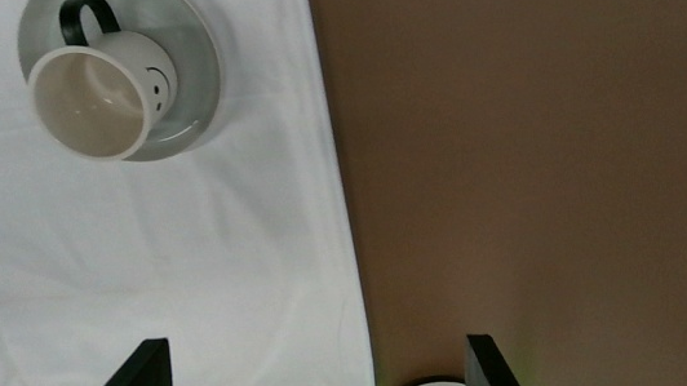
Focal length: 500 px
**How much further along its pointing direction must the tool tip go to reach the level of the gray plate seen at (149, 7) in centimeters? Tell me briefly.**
Around 28.7 cm to go.

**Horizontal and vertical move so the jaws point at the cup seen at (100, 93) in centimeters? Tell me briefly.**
22.3 cm left and 9.0 cm up should do it.

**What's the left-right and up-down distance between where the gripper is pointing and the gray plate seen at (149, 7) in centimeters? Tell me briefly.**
That's 16.2 cm left and 16.3 cm up.

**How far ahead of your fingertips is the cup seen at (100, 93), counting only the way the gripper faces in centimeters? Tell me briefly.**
Something like 31.7 cm.

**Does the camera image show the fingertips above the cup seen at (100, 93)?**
No.

